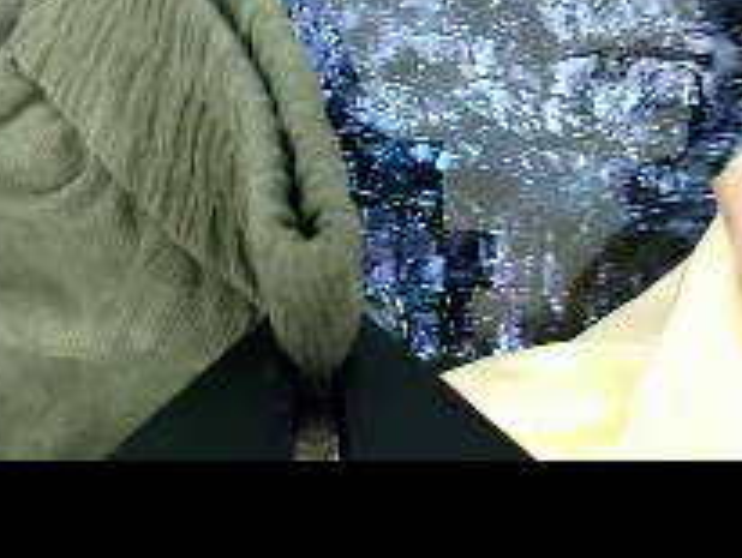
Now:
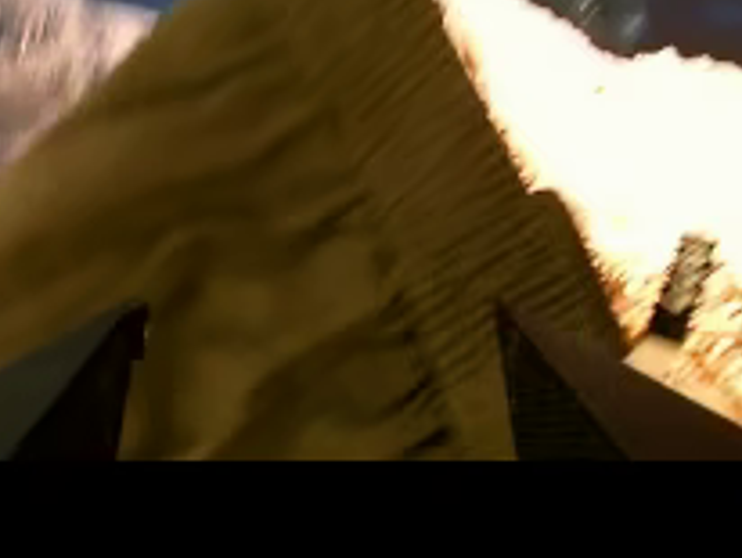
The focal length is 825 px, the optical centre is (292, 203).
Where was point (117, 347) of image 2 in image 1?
on the gripper
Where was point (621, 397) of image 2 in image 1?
on the gripper
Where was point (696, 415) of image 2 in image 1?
on the gripper
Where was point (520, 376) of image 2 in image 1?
on the gripper
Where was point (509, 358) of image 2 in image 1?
on the gripper
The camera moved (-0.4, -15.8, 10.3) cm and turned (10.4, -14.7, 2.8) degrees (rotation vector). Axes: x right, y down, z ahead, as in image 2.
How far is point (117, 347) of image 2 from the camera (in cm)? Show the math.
Match in image 1: it moves with the camera, so can't triangulate
Estimated depth: about 14.5 cm
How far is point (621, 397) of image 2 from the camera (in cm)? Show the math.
Match in image 1: it moves with the camera, so can't triangulate
Estimated depth: about 12.1 cm
